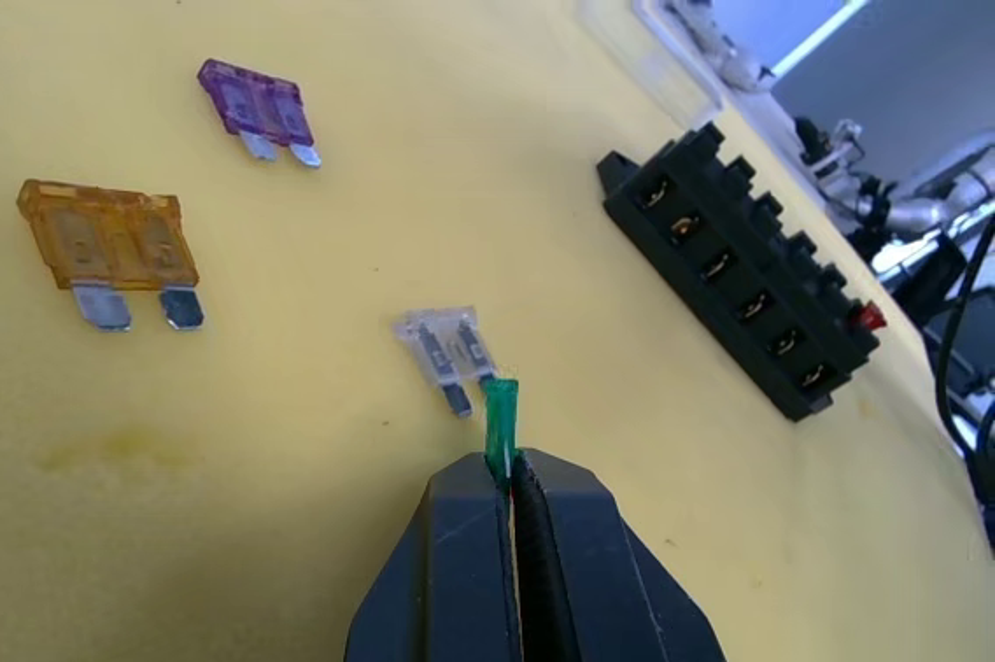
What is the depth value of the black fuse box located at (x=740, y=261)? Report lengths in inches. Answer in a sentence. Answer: Seen from the camera, the black fuse box located at (x=740, y=261) lies at a depth of 8.3 in.
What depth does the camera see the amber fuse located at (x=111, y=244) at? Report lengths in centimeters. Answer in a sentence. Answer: In camera coordinates, the amber fuse located at (x=111, y=244) has a depth of 9.4 cm.
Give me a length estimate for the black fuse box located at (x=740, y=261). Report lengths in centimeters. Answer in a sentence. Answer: The object referred to as the black fuse box located at (x=740, y=261) is roughly 9.2 cm long.
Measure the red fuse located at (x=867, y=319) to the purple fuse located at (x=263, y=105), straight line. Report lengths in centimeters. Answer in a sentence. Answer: From the red fuse located at (x=867, y=319) to the purple fuse located at (x=263, y=105) it is 19.0 cm.
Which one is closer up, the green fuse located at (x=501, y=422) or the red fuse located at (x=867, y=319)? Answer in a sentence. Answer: Out of the green fuse located at (x=501, y=422) and the red fuse located at (x=867, y=319), closest to the camera is the green fuse.
